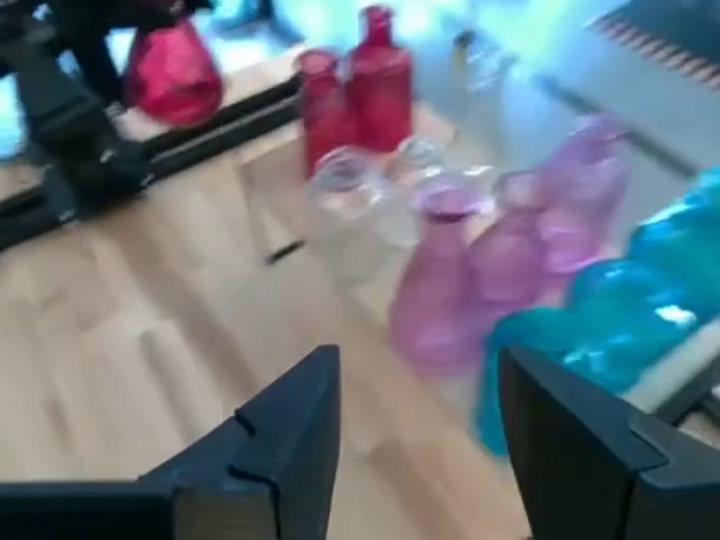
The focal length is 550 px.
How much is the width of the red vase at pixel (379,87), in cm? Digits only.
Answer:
5.3
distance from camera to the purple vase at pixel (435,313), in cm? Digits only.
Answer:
34.9
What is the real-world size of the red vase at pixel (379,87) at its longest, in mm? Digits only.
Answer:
128
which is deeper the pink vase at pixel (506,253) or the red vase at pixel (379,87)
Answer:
red vase
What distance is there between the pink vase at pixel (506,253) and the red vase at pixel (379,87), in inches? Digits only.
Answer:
8.1
